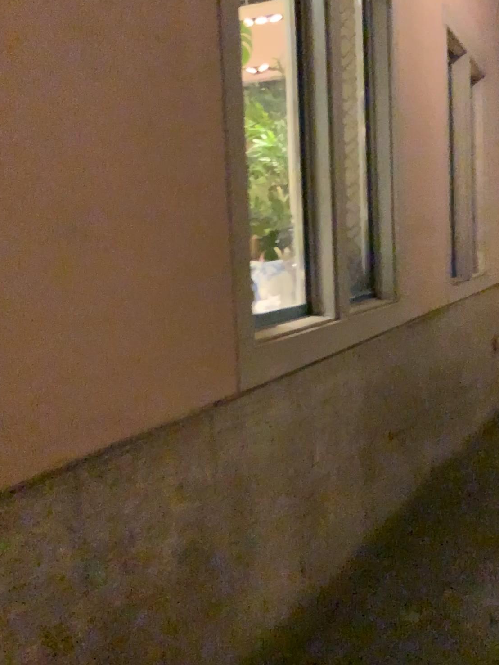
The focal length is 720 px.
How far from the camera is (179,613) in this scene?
2071mm

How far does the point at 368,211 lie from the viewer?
407cm

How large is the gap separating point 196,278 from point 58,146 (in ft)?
2.30

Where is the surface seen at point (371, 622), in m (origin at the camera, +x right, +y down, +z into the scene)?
(0.49, 1.15, 2.89)

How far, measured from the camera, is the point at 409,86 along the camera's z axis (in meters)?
4.63

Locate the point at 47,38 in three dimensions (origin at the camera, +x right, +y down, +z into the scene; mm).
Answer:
(-452, -658, 1604)

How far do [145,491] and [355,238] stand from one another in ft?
7.20

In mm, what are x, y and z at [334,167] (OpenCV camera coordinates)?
(401, -777, 3356)

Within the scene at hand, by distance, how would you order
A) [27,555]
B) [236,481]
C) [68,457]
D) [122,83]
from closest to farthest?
[27,555], [68,457], [122,83], [236,481]

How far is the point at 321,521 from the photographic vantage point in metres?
3.08

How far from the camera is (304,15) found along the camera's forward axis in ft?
10.6

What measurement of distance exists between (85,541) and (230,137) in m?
1.38

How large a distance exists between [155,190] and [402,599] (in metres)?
2.10

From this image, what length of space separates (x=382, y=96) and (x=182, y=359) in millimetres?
2686

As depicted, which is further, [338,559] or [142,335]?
[338,559]

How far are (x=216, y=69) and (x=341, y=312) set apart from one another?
4.93ft

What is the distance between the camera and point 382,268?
4.16 meters

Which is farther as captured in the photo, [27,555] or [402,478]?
[402,478]

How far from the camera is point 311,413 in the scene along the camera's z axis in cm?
302

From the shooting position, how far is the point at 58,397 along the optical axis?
5.44 feet

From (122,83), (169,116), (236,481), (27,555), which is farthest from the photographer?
(236,481)

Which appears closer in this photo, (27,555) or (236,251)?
(27,555)

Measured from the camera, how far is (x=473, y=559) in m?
3.60
